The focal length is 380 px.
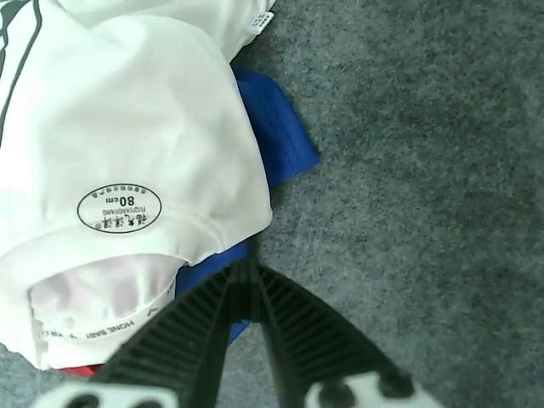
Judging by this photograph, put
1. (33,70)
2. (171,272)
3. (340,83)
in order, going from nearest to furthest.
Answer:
(33,70) < (171,272) < (340,83)

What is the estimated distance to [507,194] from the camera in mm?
236

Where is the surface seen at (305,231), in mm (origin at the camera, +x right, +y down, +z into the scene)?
(22, 16, 244)

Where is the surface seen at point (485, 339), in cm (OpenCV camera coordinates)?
(14.0, 8.7, 25.1)

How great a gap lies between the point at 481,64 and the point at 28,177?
0.24 m

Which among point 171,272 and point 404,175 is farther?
point 404,175

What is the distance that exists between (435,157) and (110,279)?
193mm

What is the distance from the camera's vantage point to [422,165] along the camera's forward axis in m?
0.23

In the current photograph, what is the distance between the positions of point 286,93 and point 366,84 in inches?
1.89

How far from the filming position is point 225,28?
208 millimetres

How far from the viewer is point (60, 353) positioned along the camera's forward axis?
0.20 meters

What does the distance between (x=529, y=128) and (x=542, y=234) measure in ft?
0.22

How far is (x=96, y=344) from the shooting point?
0.620 ft

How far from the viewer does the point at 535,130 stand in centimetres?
23.0

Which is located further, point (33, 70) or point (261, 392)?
point (261, 392)

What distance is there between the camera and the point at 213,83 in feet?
0.57

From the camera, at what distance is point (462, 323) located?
0.25m

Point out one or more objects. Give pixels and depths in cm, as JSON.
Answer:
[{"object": "white shirt", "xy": [127, 154], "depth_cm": 15.9}]
